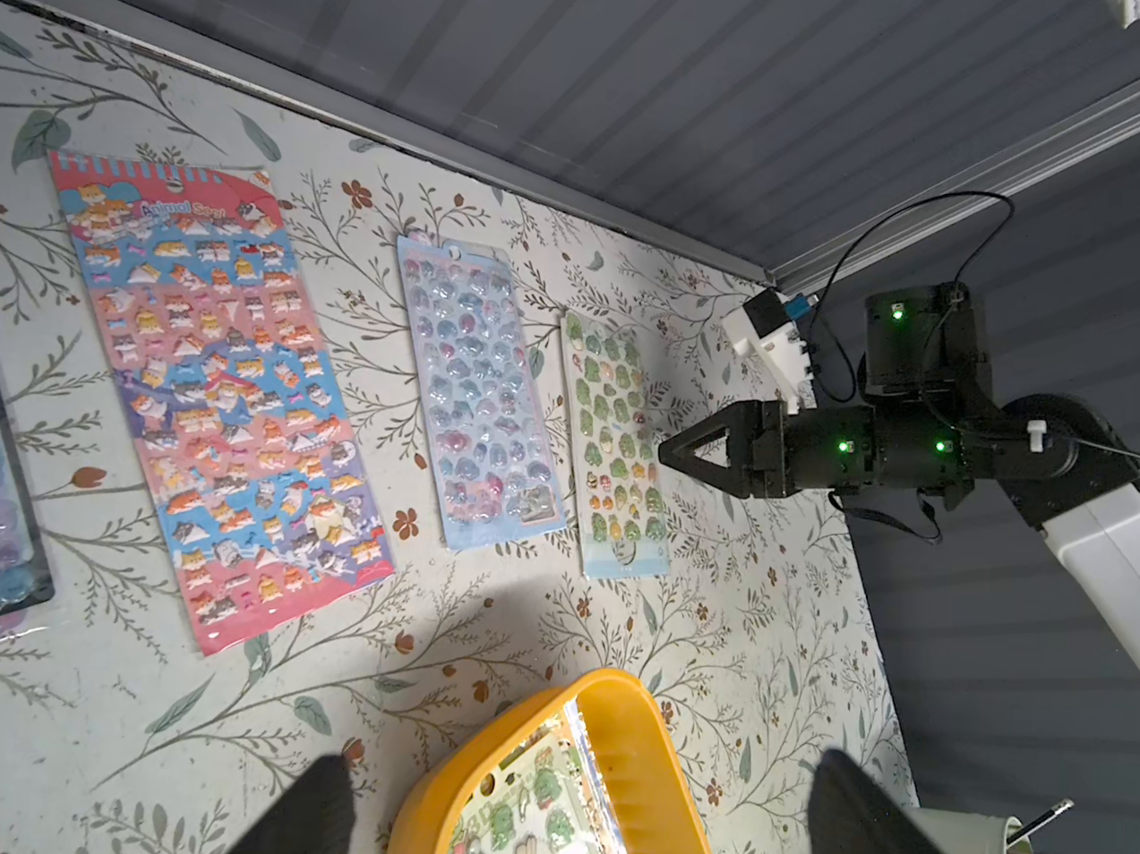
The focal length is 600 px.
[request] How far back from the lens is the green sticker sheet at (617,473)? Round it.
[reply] 48 cm
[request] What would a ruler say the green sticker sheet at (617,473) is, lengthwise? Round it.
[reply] 20 cm
